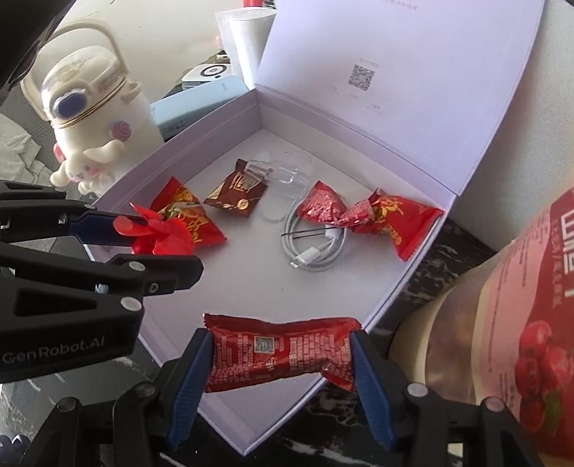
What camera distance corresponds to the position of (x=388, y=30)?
0.537ft

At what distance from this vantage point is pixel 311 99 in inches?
9.00

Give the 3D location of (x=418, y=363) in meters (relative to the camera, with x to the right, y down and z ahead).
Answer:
(0.074, 0.070, 0.132)

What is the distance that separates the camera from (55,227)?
104mm

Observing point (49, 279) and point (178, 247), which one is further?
point (178, 247)

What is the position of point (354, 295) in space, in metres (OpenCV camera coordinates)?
(0.050, 0.045, 0.199)

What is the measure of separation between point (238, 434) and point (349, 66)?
266 millimetres

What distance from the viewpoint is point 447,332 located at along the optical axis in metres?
0.121

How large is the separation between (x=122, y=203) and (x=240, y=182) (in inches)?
4.25

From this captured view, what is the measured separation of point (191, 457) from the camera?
14.4cm

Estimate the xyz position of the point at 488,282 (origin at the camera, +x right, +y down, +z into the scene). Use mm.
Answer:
(94, 21, 105)

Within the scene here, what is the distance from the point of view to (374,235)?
8.79 inches

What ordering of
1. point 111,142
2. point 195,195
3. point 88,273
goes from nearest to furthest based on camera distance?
point 88,273 → point 111,142 → point 195,195

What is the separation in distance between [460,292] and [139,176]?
25.3 cm

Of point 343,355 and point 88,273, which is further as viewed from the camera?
point 343,355

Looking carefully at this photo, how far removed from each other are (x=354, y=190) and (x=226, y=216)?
11.6cm

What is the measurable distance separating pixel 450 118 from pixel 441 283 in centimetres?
12.9

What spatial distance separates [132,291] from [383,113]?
20.1 centimetres

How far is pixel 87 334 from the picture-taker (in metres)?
0.059

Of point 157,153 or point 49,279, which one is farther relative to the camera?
point 157,153

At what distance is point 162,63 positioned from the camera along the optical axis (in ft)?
1.597

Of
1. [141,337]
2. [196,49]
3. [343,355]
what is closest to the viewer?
[343,355]

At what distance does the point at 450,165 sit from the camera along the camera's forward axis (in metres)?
0.175
